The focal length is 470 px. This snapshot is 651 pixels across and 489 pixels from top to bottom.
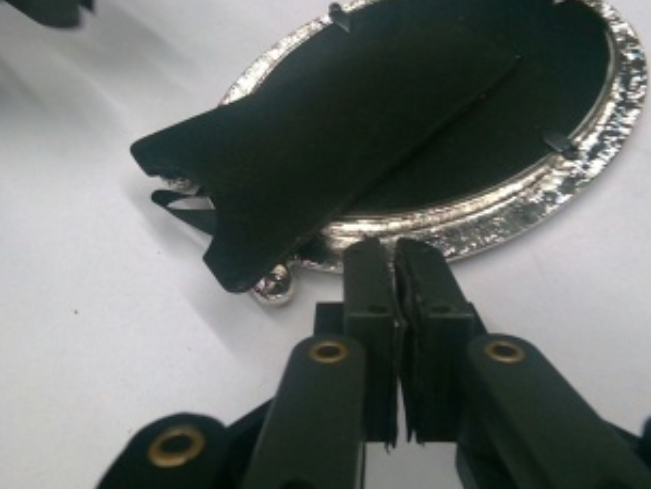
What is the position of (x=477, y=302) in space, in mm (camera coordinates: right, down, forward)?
(43, 16, 130)

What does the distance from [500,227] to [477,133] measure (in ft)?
0.09

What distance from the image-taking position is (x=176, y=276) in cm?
14.4

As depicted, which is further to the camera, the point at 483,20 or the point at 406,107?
the point at 483,20

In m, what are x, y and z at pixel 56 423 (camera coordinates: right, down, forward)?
(-0.070, 0.047, 0.123)

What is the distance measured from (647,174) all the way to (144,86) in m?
0.19

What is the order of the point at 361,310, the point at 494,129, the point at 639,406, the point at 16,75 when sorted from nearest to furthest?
the point at 361,310 < the point at 639,406 < the point at 494,129 < the point at 16,75

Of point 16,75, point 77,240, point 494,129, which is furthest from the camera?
point 16,75

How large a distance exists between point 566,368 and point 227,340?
92mm

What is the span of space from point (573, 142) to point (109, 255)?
0.15m

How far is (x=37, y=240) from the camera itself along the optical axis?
0.16m

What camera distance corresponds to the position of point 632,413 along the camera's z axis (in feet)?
0.36

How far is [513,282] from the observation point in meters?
0.13

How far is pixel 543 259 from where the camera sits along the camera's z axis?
0.445 ft

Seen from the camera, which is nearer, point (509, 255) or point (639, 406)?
point (639, 406)

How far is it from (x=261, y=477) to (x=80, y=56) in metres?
0.22

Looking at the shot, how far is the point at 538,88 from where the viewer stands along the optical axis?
14.8 cm

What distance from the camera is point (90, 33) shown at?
218 mm

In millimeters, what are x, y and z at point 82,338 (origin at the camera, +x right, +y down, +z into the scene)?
(-70, 27, 136)

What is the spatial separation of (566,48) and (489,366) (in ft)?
0.48

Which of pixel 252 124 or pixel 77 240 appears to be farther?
pixel 77 240

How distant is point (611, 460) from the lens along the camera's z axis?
0.05 m

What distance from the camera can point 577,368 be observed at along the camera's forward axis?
118 mm
